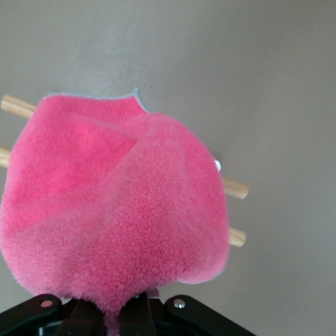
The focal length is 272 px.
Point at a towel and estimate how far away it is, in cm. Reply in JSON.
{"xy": [114, 204], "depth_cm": 12.5}
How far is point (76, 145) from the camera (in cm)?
15.7
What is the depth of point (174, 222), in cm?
12.2
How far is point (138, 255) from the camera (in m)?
0.110
